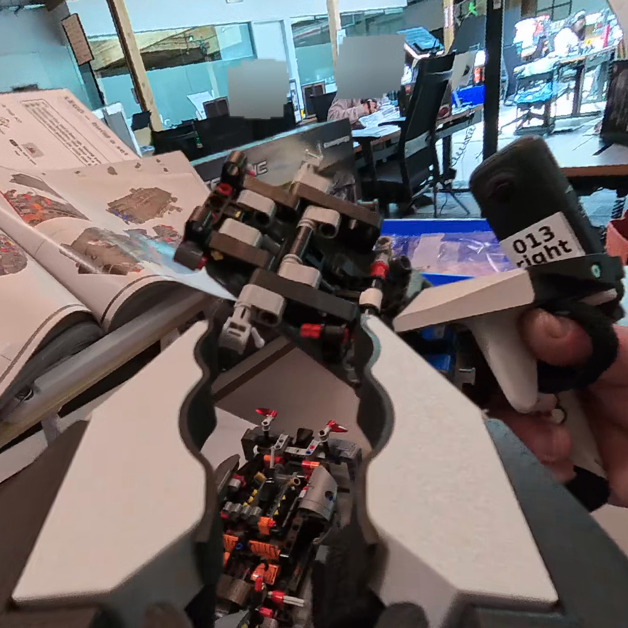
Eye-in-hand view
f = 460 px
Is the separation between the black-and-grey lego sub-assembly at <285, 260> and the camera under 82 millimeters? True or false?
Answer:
False.
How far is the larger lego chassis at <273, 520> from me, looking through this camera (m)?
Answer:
0.324 meters.
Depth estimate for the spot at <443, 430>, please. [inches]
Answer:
3.5 inches.
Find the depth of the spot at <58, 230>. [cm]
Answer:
35.7 centimeters.
